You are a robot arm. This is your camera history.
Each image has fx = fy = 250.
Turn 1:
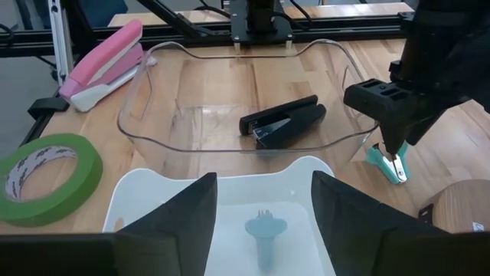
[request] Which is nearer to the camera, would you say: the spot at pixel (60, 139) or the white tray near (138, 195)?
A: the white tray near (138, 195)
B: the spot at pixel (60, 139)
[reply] A
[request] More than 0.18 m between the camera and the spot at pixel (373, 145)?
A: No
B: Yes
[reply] B
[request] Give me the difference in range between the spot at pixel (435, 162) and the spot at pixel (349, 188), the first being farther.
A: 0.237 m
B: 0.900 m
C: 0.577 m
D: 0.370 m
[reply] A
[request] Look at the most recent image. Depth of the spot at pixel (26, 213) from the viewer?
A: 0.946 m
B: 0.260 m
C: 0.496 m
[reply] B
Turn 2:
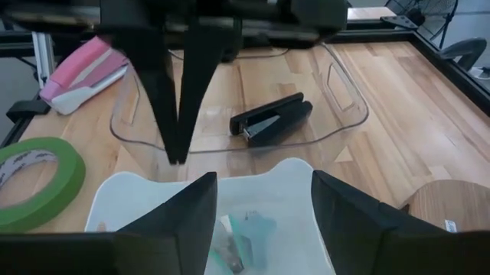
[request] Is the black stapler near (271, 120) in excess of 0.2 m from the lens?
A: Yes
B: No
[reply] A
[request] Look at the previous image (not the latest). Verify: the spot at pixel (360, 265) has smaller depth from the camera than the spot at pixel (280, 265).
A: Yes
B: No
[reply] A
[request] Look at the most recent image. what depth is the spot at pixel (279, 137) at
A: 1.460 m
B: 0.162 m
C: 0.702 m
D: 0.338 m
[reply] D
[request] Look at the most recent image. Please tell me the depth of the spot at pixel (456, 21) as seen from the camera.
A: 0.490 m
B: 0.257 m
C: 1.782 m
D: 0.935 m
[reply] C
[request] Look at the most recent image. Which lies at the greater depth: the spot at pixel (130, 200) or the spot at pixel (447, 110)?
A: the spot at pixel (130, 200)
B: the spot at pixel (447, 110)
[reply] B
